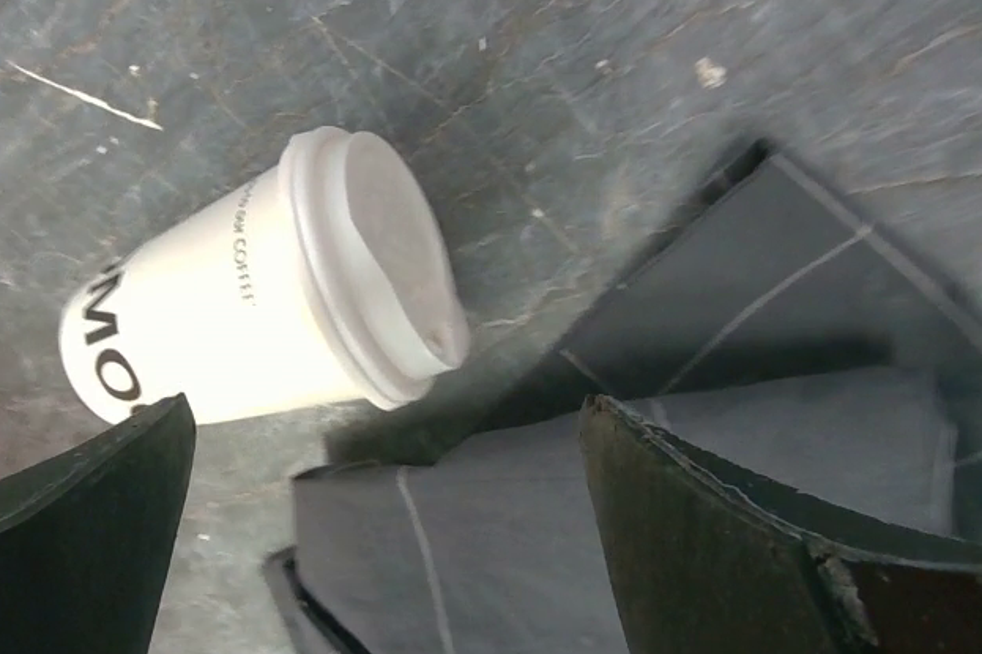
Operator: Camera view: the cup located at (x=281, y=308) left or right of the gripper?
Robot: Left, as far as I can tell.
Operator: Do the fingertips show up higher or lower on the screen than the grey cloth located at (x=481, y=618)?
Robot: The fingertips are higher in the 2D image.
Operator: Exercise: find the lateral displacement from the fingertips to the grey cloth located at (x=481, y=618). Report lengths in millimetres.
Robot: 33 millimetres right, approximately.
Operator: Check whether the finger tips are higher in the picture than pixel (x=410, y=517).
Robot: Yes.
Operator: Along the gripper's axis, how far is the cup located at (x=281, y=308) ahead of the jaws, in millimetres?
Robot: 39 millimetres along the approach axis.
